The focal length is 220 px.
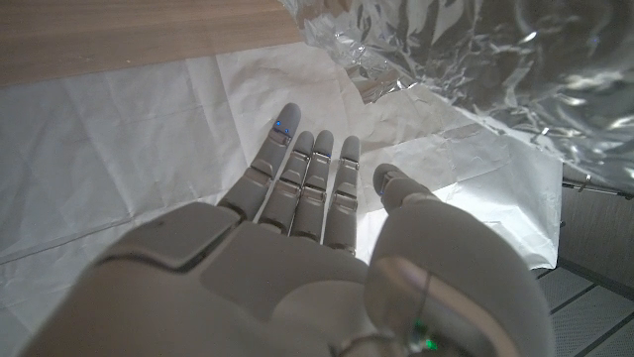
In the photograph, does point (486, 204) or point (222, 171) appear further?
point (486, 204)

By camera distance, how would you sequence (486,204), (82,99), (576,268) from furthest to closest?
(576,268)
(486,204)
(82,99)

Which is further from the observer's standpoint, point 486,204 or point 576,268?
point 576,268

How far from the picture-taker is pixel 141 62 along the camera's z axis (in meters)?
0.375

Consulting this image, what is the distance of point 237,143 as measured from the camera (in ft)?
1.504

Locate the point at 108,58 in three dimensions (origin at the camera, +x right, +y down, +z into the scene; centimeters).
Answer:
(-31.4, -17.5, 32.6)

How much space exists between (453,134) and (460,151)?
0.044 meters

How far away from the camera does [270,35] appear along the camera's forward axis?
38.7 cm

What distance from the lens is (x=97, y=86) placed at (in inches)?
15.22

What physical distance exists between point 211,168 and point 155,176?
0.348 ft

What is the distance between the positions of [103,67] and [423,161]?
64.1 cm

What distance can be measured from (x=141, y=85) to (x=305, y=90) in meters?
0.304

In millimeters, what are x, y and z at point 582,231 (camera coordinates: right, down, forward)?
(1843, 293, 1550)

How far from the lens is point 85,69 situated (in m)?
0.352

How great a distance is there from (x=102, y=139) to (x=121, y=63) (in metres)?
0.137

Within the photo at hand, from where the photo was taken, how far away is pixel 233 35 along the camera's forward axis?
13.76 inches

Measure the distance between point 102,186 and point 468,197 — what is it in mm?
830

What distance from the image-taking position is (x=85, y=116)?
0.392 metres

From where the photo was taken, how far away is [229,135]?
45.3 centimetres

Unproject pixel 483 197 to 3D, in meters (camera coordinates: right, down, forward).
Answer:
(0.448, 0.029, 0.606)

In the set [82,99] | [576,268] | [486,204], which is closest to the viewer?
[82,99]

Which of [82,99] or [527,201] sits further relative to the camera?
[527,201]

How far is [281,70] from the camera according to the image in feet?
1.500
